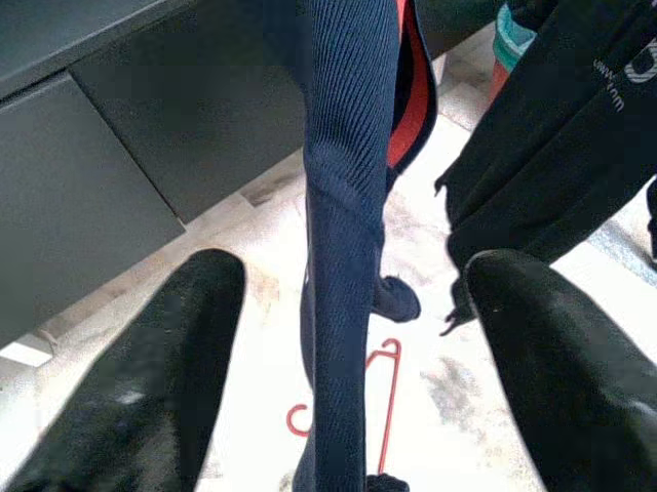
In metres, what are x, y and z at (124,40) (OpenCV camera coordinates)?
(-0.212, -0.208, 0.420)

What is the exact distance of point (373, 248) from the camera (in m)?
0.097

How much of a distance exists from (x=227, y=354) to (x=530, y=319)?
2.35 inches

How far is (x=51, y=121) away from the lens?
1.399 ft

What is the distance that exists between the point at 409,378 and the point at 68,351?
677 mm

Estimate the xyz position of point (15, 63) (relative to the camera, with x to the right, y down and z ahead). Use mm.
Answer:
(-298, -172, 390)

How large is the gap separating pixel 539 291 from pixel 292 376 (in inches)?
29.40

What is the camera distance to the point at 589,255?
0.838m

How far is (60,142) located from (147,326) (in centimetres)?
48.2

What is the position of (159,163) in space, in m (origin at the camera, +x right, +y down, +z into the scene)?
(-0.231, -0.109, 0.553)

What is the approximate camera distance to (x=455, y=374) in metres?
0.755

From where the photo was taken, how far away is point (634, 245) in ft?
2.757

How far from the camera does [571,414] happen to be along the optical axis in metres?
0.063

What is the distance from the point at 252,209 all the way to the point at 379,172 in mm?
870

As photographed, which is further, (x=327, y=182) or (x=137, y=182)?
(x=137, y=182)

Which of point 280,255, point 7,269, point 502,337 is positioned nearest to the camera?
point 502,337

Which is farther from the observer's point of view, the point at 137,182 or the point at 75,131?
the point at 137,182

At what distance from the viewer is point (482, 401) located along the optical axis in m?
0.730

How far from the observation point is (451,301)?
0.817 meters

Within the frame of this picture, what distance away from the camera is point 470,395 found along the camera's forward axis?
736 mm

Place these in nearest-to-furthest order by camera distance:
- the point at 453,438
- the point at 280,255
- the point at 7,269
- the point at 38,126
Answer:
the point at 38,126 < the point at 7,269 < the point at 453,438 < the point at 280,255

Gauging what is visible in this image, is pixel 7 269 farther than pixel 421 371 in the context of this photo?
No

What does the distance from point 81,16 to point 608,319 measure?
1.694 ft
